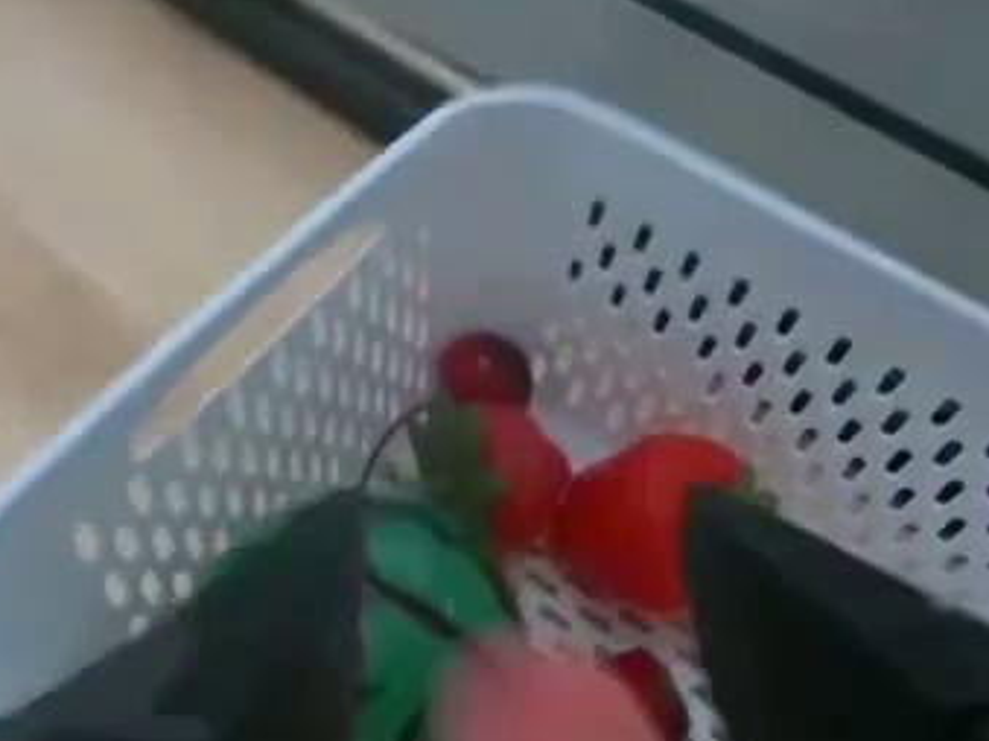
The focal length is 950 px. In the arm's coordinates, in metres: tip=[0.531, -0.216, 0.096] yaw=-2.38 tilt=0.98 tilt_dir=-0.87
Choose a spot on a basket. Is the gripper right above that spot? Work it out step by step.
Basket: at (900, 444)
Going straight down, the gripper lands at: (474, 655)
Gap right in the image: about 0.094 m
Gap up in the image: about 0.052 m
Image right, in the arm's axes = (cos(yaw), sin(yaw)) = (cos(-2.38), sin(-2.38)) = (-0.724, -0.690)
Image up, in the arm's axes = (-sin(yaw), cos(yaw)) = (0.690, -0.724)
Move = gap right * image right + gap up * image up = 0.094 * (-0.724, -0.690) + 0.052 * (0.690, -0.724) = (-0.032, -0.103) m
Target = tip + move = (0.531, -0.216) + (-0.032, -0.103) = (0.499, -0.319) m
Length of the move = sqrt((-0.032)^2 + (-0.103)^2) = 0.108 m
Lined up (within 0.02 m)? 0.108 >= 0.02, so no
